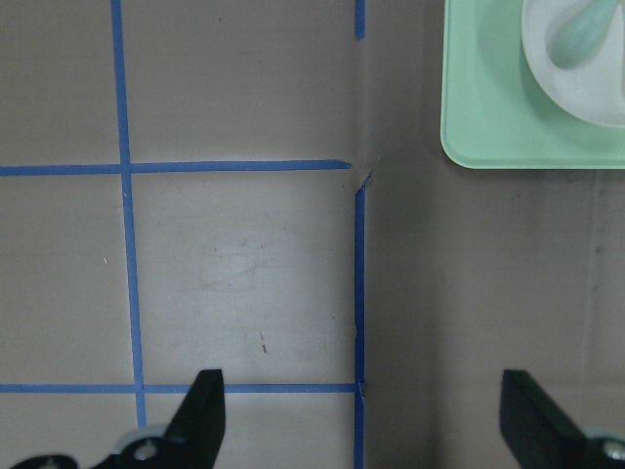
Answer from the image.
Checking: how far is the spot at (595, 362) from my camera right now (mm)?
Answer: 487
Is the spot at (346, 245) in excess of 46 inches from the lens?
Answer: no
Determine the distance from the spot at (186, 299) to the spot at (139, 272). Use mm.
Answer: 57
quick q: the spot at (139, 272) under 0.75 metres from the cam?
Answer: yes
